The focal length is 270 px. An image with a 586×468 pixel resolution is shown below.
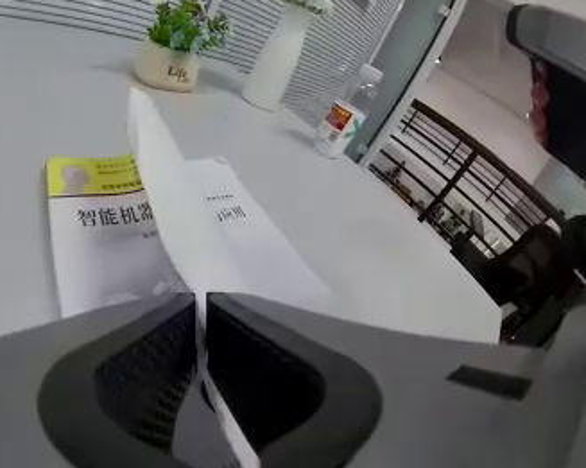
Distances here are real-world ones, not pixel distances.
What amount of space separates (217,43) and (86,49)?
293 millimetres

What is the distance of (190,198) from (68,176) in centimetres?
12.7

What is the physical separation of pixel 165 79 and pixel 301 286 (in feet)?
1.318

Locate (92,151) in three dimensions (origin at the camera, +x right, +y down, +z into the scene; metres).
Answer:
(-0.191, -0.072, 0.203)

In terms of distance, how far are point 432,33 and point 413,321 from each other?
8.501 ft

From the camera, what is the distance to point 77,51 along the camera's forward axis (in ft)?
1.087

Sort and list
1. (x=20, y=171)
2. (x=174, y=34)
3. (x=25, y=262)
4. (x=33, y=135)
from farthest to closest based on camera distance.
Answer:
1. (x=174, y=34)
2. (x=33, y=135)
3. (x=20, y=171)
4. (x=25, y=262)

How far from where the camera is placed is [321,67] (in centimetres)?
125.7

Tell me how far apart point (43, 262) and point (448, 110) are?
6340 mm

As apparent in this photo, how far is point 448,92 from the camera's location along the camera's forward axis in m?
4.889

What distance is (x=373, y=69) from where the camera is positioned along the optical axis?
1.514 feet

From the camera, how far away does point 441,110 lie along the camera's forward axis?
5.059 meters

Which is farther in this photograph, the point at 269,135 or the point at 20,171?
the point at 269,135

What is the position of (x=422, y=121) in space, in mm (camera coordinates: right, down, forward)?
(1680, -1293, 3243)

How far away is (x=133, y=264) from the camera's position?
0.518ft

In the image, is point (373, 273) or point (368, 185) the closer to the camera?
point (373, 273)

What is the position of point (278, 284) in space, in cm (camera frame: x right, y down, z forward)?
(-1.0, 4.0, 22.3)

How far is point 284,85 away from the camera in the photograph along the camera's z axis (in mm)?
564

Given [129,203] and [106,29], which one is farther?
[106,29]

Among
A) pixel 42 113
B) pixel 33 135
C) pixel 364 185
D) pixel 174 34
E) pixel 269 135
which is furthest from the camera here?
pixel 364 185

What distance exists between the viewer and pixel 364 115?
1.669ft

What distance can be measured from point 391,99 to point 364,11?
1210 millimetres

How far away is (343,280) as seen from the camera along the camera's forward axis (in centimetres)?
28.4
